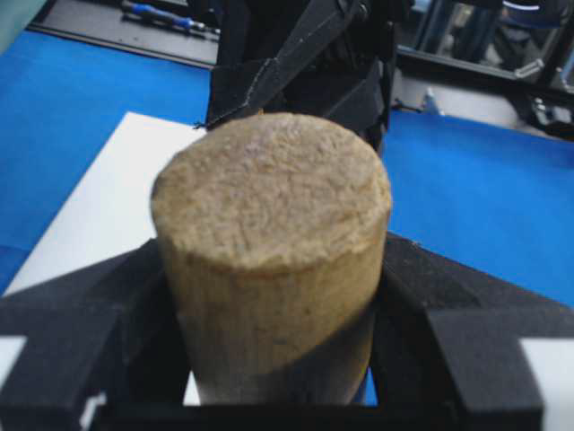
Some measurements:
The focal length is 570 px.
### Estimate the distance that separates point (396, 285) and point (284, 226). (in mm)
About 33 mm.

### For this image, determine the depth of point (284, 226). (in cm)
Looks like 8.7 cm.

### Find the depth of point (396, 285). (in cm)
About 10.9 cm from the camera.

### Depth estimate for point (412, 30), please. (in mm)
2290 mm or so.

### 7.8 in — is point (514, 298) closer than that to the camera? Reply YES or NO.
YES

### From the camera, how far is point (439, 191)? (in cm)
Its depth is about 58.9 cm.

